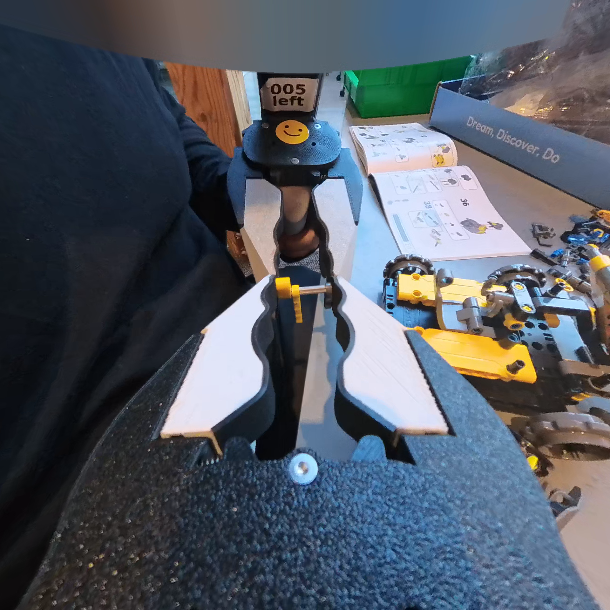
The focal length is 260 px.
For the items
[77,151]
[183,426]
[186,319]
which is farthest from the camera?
[186,319]

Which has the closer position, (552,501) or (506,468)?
(506,468)

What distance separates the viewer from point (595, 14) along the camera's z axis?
30.7 centimetres

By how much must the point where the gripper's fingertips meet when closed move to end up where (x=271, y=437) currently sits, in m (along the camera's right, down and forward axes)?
(-0.021, 0.101, 0.015)

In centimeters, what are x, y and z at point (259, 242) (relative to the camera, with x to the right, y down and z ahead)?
(-2.9, -3.9, 16.2)

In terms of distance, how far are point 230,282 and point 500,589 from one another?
0.808 feet

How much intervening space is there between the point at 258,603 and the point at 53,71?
22.7cm

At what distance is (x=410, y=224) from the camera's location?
29.0 cm

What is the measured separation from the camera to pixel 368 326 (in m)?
0.10

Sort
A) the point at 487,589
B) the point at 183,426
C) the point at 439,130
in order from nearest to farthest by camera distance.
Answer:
the point at 487,589
the point at 183,426
the point at 439,130

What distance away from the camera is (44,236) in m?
0.13

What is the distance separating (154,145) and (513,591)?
0.871 ft

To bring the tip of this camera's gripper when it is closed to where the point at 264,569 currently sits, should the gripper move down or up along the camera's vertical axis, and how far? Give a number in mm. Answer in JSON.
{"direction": "down", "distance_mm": 55}

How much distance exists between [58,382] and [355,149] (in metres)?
0.47

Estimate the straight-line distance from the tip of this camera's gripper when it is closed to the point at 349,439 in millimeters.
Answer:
103

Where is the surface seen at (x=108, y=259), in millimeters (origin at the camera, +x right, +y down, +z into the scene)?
(-121, -28, 158)

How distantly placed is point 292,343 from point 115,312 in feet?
0.40

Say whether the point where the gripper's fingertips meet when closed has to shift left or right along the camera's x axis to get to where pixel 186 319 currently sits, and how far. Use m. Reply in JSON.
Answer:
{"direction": "left", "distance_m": 0.091}

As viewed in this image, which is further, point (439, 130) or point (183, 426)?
point (439, 130)

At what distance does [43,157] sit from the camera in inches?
5.02

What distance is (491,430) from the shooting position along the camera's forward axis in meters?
0.06

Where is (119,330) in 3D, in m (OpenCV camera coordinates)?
(-0.118, 0.016, 0.163)

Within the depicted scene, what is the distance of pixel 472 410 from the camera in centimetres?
6.8

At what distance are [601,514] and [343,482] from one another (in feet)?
0.60

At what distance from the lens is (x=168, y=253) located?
0.703 feet

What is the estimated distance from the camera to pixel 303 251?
24.7 cm

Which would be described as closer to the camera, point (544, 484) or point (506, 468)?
point (506, 468)
